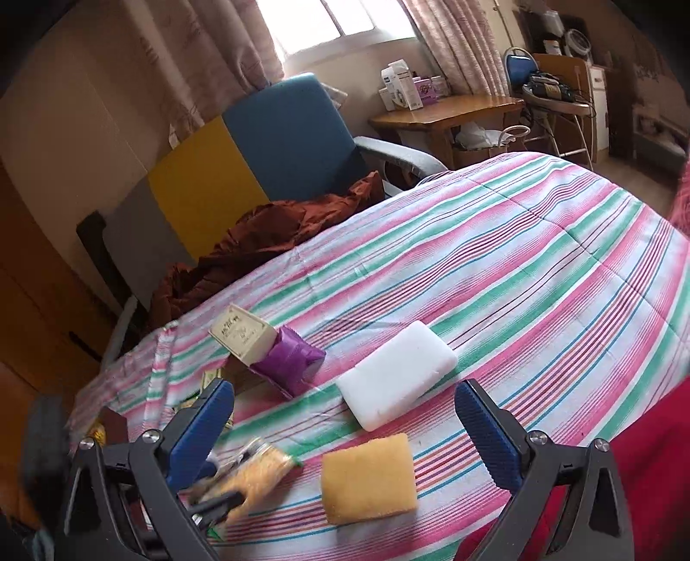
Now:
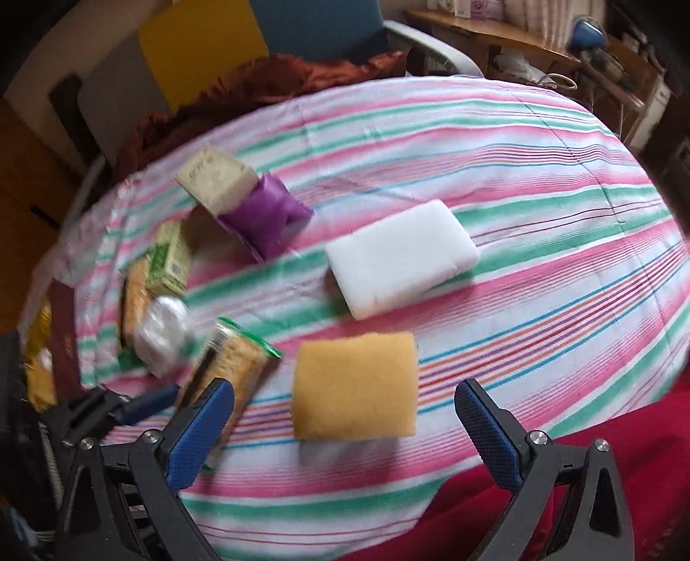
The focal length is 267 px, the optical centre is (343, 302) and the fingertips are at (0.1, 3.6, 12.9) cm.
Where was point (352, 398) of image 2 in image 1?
[365, 487]
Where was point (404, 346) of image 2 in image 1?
[400, 443]
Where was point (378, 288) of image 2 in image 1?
[379, 403]
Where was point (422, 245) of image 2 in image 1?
[408, 363]
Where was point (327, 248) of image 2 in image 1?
[337, 382]
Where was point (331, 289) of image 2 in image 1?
[347, 411]
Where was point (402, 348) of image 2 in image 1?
[398, 445]
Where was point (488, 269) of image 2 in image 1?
[471, 362]
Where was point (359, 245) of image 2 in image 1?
[361, 374]
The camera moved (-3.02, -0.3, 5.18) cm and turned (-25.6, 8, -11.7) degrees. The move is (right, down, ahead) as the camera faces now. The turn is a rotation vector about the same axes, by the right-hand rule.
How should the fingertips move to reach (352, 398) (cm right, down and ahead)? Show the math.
In image 1: (365, 487)
Lens distortion: too large to triangulate
Estimated depth ≈ 12.7 cm
Right of the camera ≈ 0.4 cm
Down from the camera ≈ 4.8 cm
From the fingertips = (right, down, depth) − fingertips = (0.4, 4.8, 12.7) − (0.1, 3.6, 12.9) = (0.3, 1.2, -0.2) cm
Is that point where the fingertips would close? maybe
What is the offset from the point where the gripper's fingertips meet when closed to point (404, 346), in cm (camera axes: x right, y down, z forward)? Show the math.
In image 1: (400, 443)
Lens distortion: noticeable, but triangulation still works here
Corrected for the turn = (400, 443) rotated by (25.6, -8, 11.7) degrees = (343, 316)
Shift in x = 343 − 404 = -61 px
Pixels from centre = 343 − 343 = 0 px
Depth = (focal length × move right − pixels from centre × move ahead) / shift = (267 × (-3.02) − 0 × 5.18) / (-61) = (-806.34 − 0) / (-61) = -806.34 / (-61) = 13.2 cm
Right of the camera = (x − centre x) × depth / focal length = (404 − 343) × 13.2 / 267 = 3.0 cm
Down from the camera = (y − centre y) × depth / focal length = (346 − 302) × 13.2 / 267 = 2.2 cm
From the fingertips = (right, down, depth) − fingertips = (3.0, 2.2, 13.2) − (0.1, 3.6, 12.9) = (2.9, -1.4, 0.3) cm
Is that point where the fingertips would close? maybe
